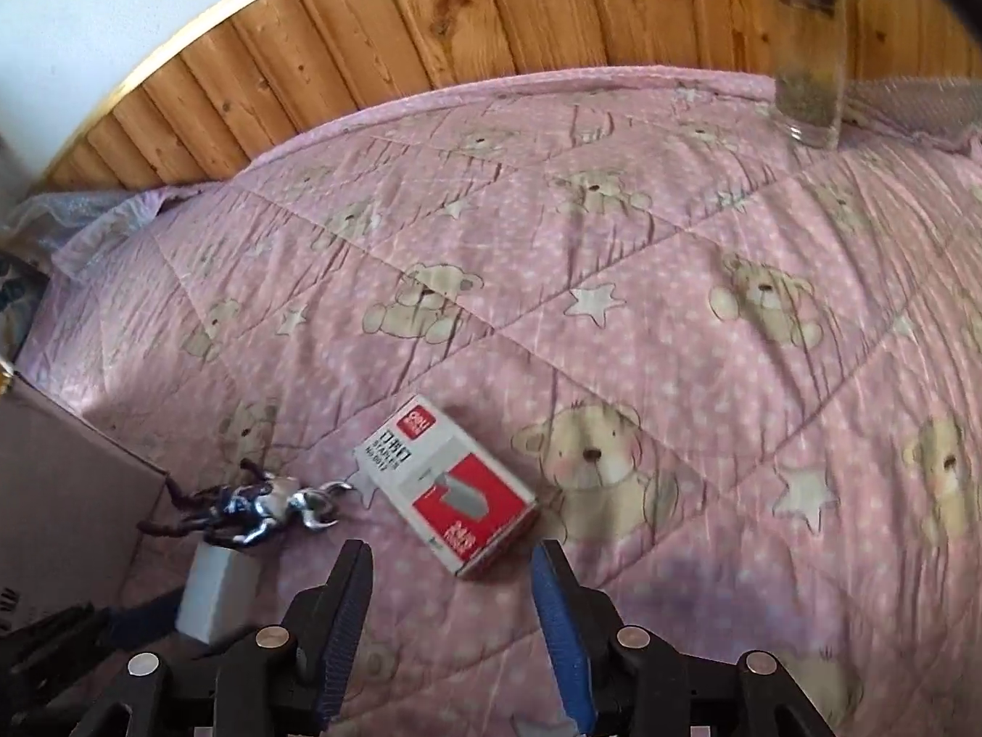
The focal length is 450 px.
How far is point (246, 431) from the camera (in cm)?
22.5
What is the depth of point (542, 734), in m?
0.118
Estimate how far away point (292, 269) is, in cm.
29.0
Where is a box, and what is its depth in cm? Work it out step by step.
Pixel: (466, 506)
Edge pixels: (406, 520), (482, 448)
Span in pixels = sqrt((482 - 406)^2 + (520 - 448)^2) = 105 px
Actual span ≈ 3.7 cm
Distance from the camera = focal length * actual span / span in pixels = 450 * 3.7 / 105 = 15.9 cm
